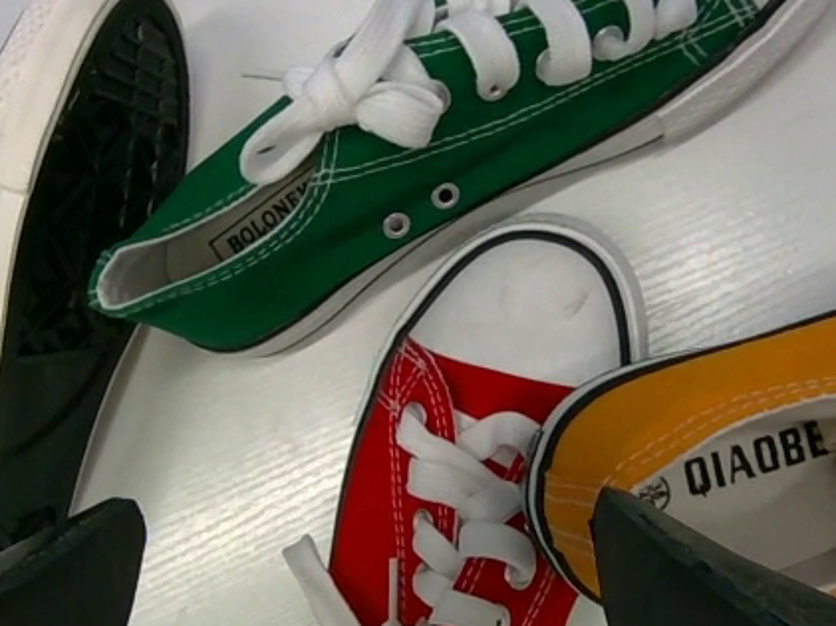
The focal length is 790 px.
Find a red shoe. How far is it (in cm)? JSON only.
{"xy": [439, 609], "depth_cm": 21.2}
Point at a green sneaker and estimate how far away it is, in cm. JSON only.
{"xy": [505, 68], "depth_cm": 20.3}
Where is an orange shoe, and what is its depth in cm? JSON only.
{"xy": [2, 364], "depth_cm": 23.1}
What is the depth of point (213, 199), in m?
0.241
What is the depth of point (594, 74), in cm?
21.9
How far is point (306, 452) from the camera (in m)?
0.290
